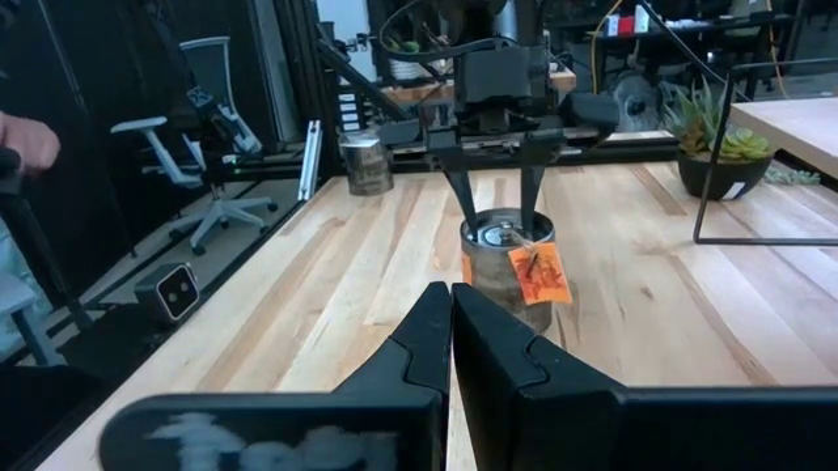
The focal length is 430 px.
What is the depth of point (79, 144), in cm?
230.7
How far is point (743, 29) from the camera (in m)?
3.70
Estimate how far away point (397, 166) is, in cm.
77.7
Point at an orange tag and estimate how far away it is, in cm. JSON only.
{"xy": [537, 266], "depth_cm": 31.4}
